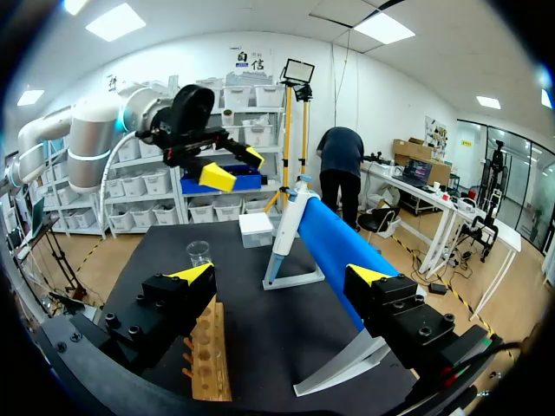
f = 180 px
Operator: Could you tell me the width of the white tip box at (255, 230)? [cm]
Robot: About 10.7 cm
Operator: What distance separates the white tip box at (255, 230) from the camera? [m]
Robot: About 0.587 m
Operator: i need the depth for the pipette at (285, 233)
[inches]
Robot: About 11.9 in
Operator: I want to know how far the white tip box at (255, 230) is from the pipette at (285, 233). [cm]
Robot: About 30.1 cm
